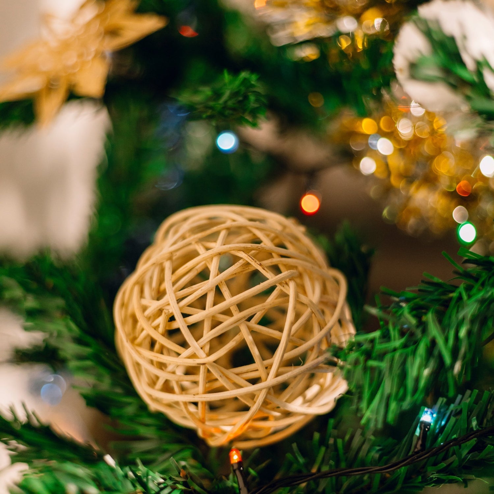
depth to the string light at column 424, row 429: 7.0 inches
